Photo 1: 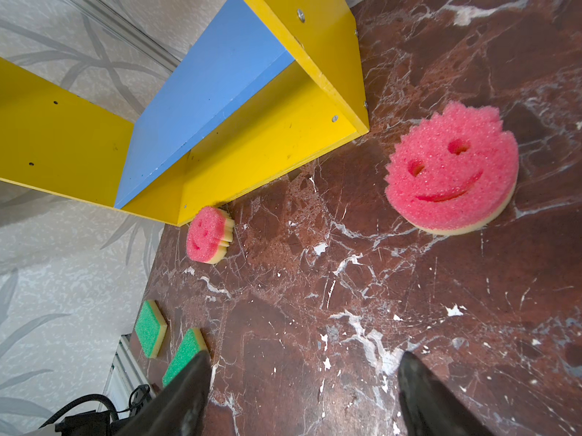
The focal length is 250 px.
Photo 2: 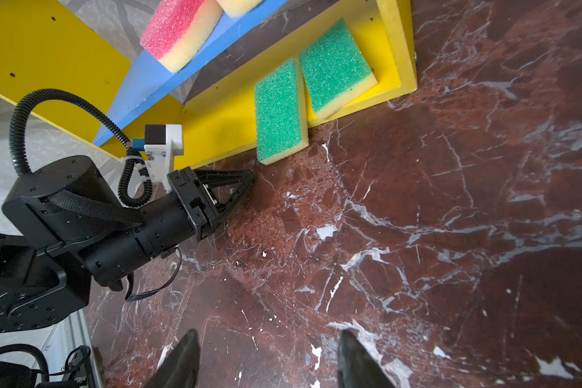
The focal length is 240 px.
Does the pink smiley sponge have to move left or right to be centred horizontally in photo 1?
Left.

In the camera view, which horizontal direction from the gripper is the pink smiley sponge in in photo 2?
Left.

